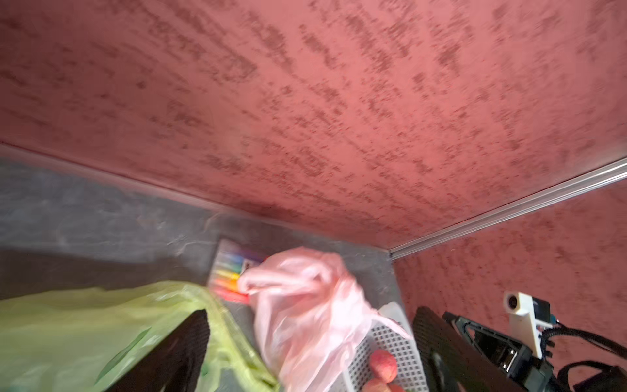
Q1. Please report the distance between the lens and the point at (325, 312). Report lengths in mm.
A1. 347

Q2. Checking: how far is the point at (228, 321) from my camera right now in mm?
A2. 355

Q3. Tell me the distance from the viewpoint to the point at (207, 352). Report lengths in mm.
A3. 305

Q4. Estimate how far from the lens the point at (557, 134) is. Report lengths in mm.
A4. 407

Q5. Would you say the point at (190, 352) sits under 200 mm away from the camera?
A5. Yes.

Q6. Need depth of the point at (463, 143) from the camera. Report lengths in mm.
A6. 396

Q7. How far is the point at (207, 352) away from the point at (505, 51) in mm?
A7. 525

